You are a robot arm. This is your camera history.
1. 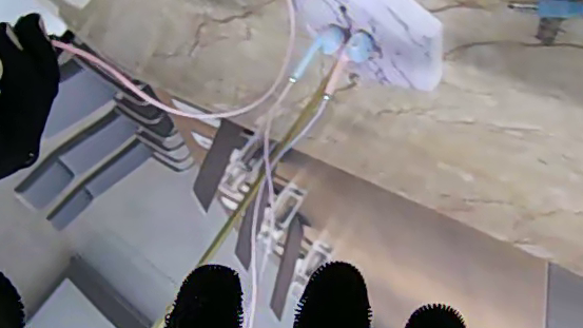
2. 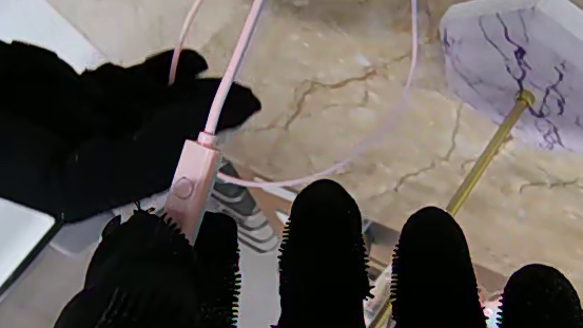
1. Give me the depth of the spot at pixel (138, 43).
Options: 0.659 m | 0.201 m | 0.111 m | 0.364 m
0.659 m
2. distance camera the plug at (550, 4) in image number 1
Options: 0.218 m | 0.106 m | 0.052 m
0.218 m
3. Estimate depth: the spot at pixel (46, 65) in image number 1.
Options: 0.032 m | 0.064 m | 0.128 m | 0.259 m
0.259 m
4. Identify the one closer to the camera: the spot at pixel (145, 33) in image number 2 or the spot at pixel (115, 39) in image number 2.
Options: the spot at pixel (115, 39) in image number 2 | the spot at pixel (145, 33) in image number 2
the spot at pixel (145, 33) in image number 2
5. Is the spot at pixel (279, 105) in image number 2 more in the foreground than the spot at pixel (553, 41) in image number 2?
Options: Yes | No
No
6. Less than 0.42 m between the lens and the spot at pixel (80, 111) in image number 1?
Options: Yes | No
No
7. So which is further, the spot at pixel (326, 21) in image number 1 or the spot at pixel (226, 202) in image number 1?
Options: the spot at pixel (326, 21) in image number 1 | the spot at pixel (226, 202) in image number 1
the spot at pixel (226, 202) in image number 1
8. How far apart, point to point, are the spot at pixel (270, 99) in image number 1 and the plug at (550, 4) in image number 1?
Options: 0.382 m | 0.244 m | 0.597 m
0.382 m
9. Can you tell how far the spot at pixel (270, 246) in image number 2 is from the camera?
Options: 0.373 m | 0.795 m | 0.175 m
0.795 m
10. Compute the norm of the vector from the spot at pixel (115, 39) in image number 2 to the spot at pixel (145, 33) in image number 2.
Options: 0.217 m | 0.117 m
0.117 m
